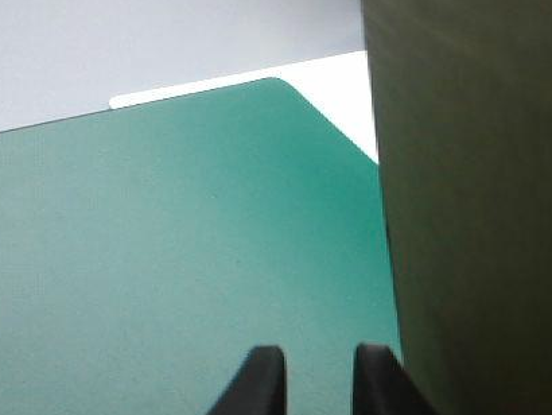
**Question:** So how far away from us is the surface at [216, 119] in this picture?
**Answer:** It's 77.8cm away.

**Question:** So how far away from us is the surface at [147, 204] in this picture?
**Answer:** It's 61.6cm away.

**Question:** So how far away from us is the surface at [282, 334] in this picture?
**Answer:** It's 57.3cm away.

**Question:** So how far away from us is the surface at [186, 381] in this picture?
**Answer:** It's 49.4cm away.

**Question:** So how far away from us is the surface at [38, 248] in this picture?
**Answer:** It's 52.3cm away.

**Question:** So how far away from us is the surface at [329, 233] in this picture?
**Answer:** It's 71.5cm away.

**Question:** Quick one: depth of the surface at [247, 255]?
**Answer:** The depth is 62.8cm.

